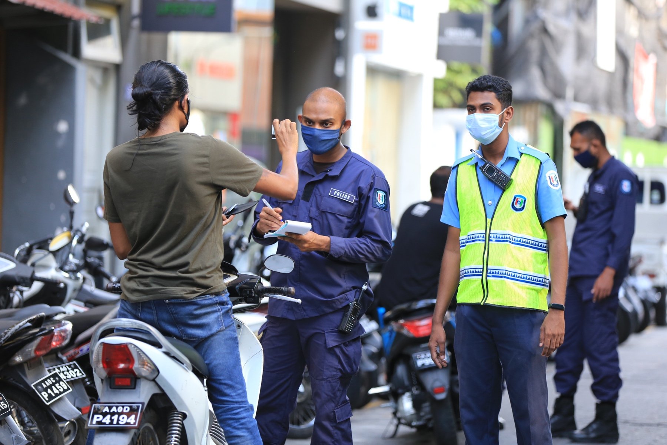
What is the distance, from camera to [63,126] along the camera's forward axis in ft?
64.6

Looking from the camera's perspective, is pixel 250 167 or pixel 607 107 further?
pixel 607 107

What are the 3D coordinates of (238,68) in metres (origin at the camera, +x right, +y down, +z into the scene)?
(-1.40, -2.28, 27.39)

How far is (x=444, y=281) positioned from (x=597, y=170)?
15.3 feet

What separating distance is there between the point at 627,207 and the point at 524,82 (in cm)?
3590

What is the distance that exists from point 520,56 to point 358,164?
40448mm

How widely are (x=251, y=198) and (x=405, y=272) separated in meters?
4.86

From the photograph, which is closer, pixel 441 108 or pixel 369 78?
pixel 369 78

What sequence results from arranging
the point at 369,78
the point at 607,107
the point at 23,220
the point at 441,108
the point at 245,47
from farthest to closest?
the point at 607,107
the point at 441,108
the point at 369,78
the point at 245,47
the point at 23,220

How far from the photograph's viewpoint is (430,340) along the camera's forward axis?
896cm

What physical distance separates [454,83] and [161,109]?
37.3 metres

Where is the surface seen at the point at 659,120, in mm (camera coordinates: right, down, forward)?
(13227, -4148, 75062)

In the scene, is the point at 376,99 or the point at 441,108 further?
the point at 441,108

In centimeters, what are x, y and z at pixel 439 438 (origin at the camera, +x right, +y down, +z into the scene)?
(68, 138, 1183)

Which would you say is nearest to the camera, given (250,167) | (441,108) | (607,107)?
(250,167)

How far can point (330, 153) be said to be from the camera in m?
9.27

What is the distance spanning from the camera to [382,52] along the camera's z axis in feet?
96.4

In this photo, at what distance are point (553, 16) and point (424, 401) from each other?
39.5 metres

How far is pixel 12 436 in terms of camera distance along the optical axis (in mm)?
8883

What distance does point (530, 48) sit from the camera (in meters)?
49.2

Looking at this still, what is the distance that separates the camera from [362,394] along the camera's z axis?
14055 millimetres

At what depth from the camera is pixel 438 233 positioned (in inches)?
490

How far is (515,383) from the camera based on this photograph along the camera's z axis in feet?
27.9
